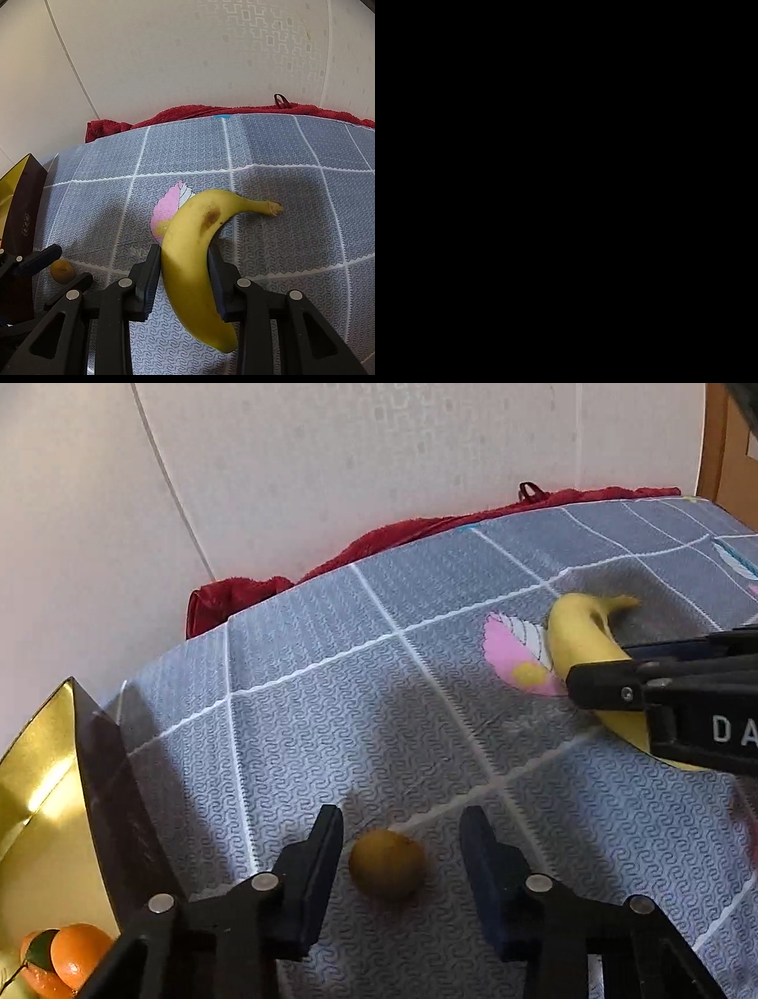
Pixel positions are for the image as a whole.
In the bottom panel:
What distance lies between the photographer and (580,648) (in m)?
0.135

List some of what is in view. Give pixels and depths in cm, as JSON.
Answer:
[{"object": "small round brownish-yellow fruit", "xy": [386, 864], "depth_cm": 10.1}, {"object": "banana", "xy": [570, 642], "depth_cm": 14.0}]

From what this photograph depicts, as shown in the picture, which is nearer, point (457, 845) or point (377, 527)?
point (457, 845)

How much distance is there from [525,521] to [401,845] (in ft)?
0.925

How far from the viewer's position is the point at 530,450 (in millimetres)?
271

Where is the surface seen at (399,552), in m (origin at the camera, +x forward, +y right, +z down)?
(0.257, 0.014, -0.106)

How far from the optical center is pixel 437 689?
0.542 ft

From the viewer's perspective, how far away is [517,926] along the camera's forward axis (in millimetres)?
58

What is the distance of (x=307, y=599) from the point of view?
0.782 ft

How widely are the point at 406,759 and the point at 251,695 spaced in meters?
0.096

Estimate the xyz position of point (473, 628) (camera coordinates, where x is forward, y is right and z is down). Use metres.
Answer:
(0.189, 0.051, -0.035)

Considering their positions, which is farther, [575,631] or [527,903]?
[575,631]

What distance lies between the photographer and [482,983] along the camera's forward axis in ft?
0.266

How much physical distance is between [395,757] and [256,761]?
6.5 centimetres

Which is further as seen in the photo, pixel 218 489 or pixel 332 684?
pixel 218 489

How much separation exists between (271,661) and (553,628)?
15.6 centimetres

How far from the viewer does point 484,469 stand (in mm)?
275

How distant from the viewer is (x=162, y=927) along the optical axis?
5.3 centimetres
